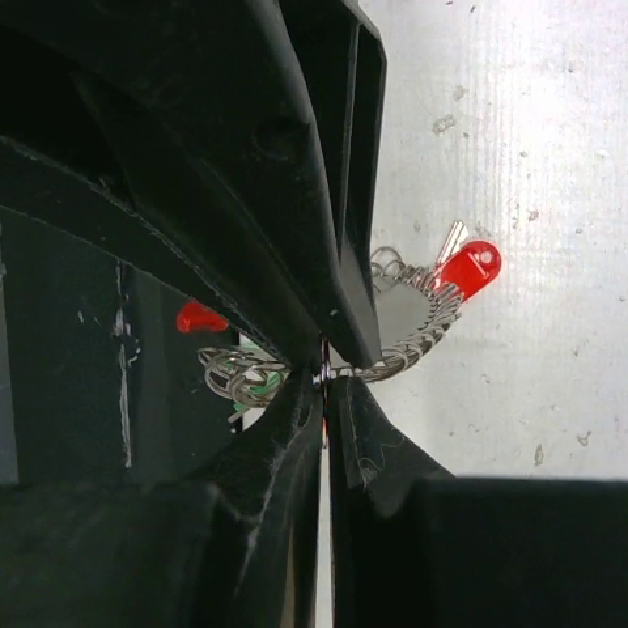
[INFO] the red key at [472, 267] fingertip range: 15.7 centimetres
